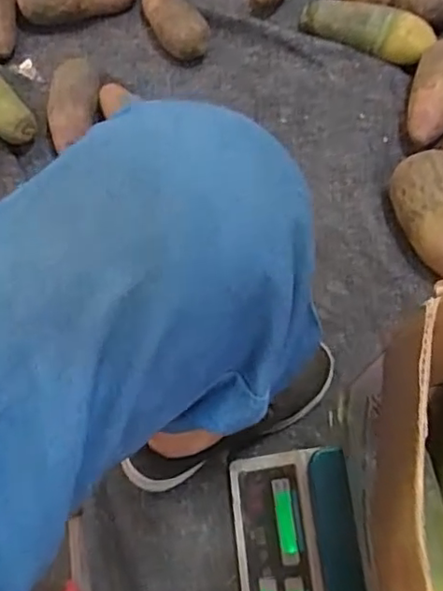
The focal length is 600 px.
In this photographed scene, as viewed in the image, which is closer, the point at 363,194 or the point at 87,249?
the point at 87,249

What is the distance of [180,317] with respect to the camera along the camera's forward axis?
235 mm

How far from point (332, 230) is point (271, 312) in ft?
1.71

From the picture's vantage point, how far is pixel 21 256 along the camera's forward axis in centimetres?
24.3

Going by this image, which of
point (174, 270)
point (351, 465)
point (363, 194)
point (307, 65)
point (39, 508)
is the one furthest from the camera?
point (307, 65)

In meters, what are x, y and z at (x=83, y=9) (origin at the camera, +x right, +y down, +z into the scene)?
(-0.200, -0.414, 0.866)

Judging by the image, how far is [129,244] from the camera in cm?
22.3

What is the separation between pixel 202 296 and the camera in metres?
0.23

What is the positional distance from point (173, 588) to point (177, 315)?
46.3cm

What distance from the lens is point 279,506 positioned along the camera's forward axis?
57.6cm

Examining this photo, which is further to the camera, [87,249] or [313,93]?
[313,93]

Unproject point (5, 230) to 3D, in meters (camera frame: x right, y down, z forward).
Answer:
(-0.093, -0.028, 0.255)

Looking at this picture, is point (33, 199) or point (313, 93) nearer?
point (33, 199)

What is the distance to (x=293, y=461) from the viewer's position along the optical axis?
0.58 m

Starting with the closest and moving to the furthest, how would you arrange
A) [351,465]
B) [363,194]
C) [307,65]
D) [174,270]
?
[174,270] → [351,465] → [363,194] → [307,65]

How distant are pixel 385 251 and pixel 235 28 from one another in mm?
393

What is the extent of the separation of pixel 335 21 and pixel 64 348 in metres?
0.74

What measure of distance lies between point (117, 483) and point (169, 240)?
48.4 cm

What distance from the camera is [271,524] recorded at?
584mm

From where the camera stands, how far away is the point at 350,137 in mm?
799

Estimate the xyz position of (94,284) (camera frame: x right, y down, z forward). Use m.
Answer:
(-0.048, -0.004, 0.228)

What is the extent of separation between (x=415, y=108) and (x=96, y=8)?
47.4 centimetres

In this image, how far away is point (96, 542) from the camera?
607mm
